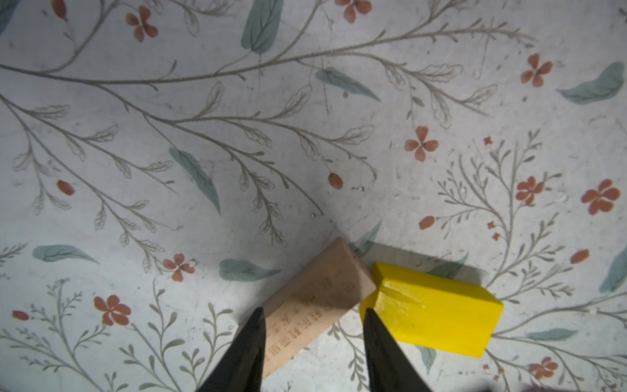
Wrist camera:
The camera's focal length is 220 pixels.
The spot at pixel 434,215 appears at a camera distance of 10.6 centimeters.
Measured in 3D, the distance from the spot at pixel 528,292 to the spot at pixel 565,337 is 3.8 centimeters.
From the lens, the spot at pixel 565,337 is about 12.1 centimeters away.
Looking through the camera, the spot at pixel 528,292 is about 11.5 centimeters away.
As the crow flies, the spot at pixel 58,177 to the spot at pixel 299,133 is 11.3 centimeters.
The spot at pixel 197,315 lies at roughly 11.8 centimeters from the camera.
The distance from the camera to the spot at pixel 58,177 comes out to 10.2 centimeters.
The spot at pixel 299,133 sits 9.8 centimeters from the camera.
